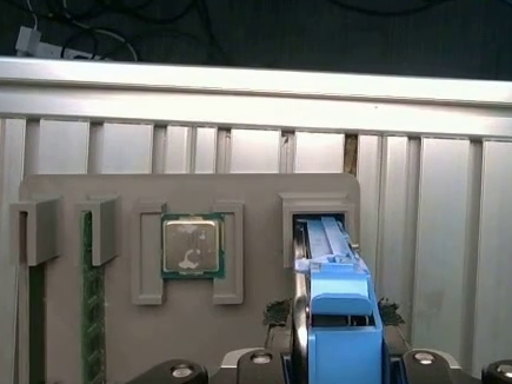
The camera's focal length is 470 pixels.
Does the processor chip at pixel 191,237 surpass 0.07 m in width? Return a boolean.
Answer: false
How far off is the processor chip at pixel 191,237 from whoever took this picture? Reply in plain English.
Answer: Estimated at 0.270 m.
